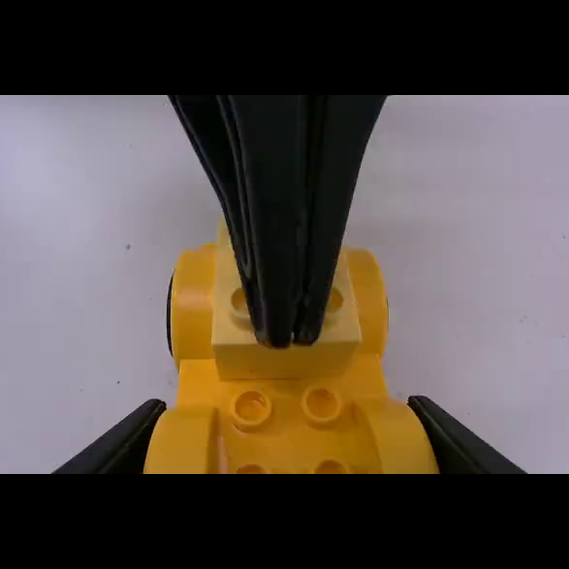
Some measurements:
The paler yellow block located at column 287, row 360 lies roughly 0.02 m from the fingertips.
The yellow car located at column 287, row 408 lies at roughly 0.09 m from the camera.
